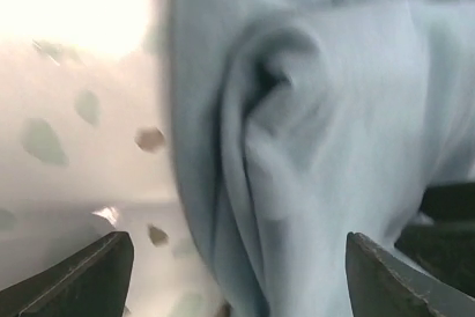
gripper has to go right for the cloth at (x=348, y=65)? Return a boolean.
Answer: True
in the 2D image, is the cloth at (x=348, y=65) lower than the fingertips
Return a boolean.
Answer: False.
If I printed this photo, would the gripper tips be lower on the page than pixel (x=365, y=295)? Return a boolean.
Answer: False.
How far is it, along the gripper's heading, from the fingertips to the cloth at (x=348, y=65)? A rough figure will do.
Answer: About 50 mm.
